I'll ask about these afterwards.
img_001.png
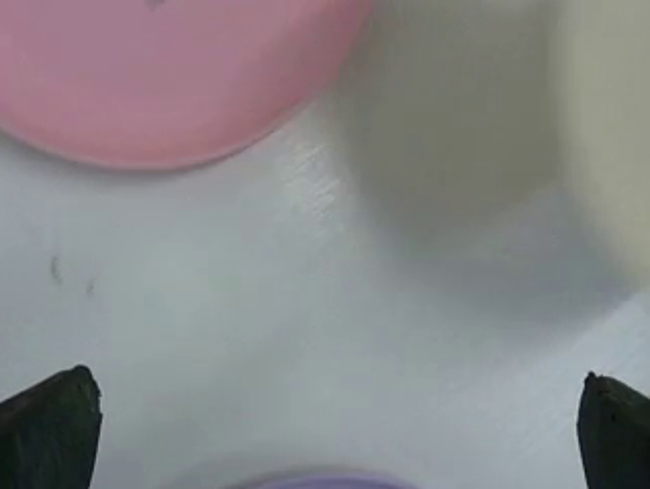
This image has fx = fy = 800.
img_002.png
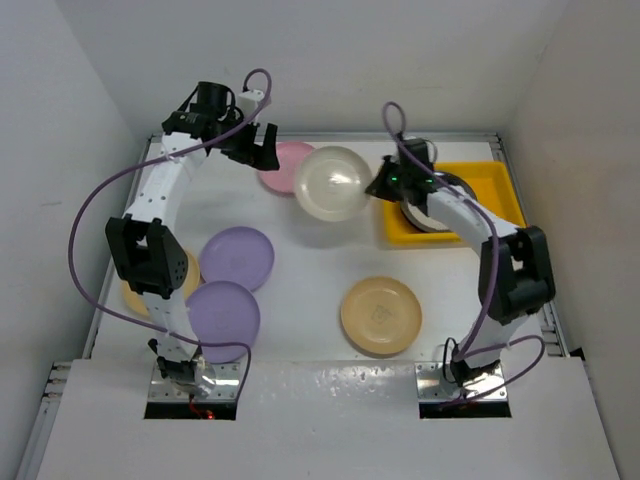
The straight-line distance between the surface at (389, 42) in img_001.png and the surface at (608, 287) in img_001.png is 16 centimeters.
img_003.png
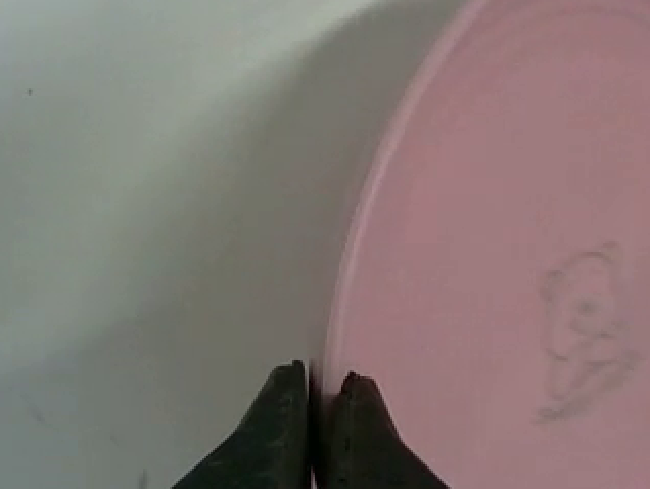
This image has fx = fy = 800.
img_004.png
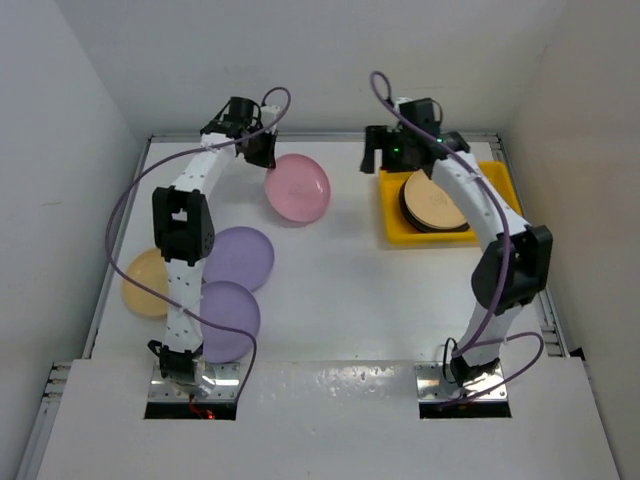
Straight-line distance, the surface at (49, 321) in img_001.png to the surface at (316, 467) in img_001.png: 14 centimeters.
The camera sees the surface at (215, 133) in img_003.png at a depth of 23 centimeters.
